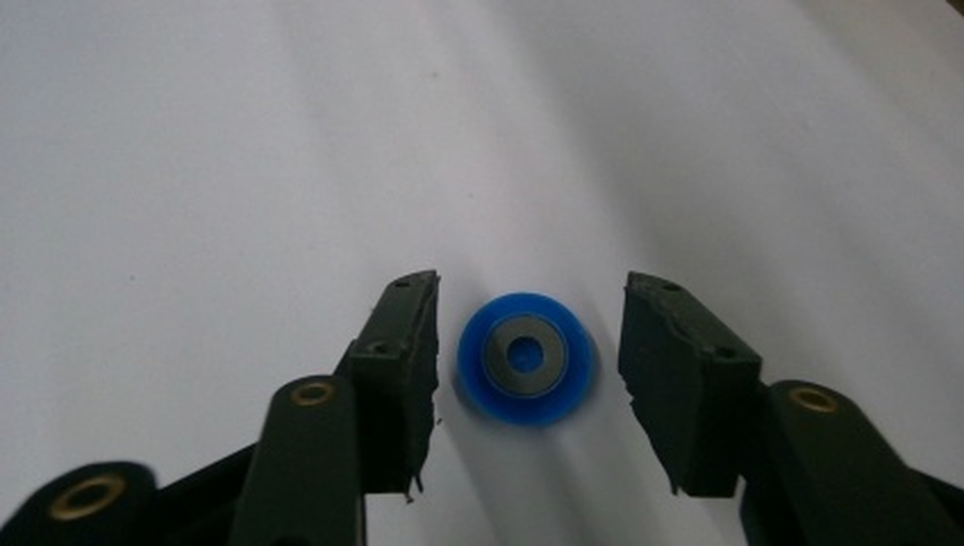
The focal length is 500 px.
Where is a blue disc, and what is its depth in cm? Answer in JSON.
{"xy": [524, 344], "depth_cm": 11.1}
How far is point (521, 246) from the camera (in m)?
0.125
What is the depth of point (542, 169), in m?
0.133
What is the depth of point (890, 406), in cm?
10.7
